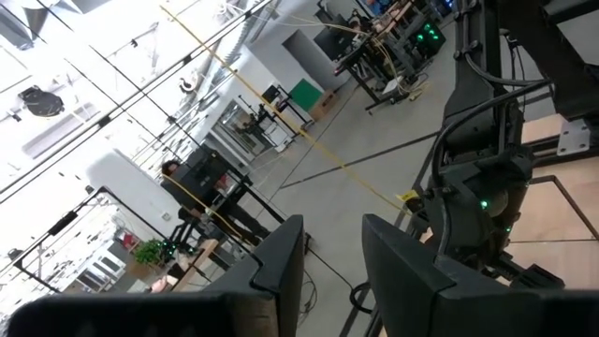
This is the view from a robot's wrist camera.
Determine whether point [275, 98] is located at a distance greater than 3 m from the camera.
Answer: Yes
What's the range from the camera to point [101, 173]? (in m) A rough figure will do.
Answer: 3.5 m
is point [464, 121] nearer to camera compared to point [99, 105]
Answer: Yes
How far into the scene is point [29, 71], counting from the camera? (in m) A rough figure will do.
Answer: 2.9 m
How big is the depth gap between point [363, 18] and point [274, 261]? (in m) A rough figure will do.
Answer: 4.4 m
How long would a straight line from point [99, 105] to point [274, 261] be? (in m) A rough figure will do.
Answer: 4.6 m
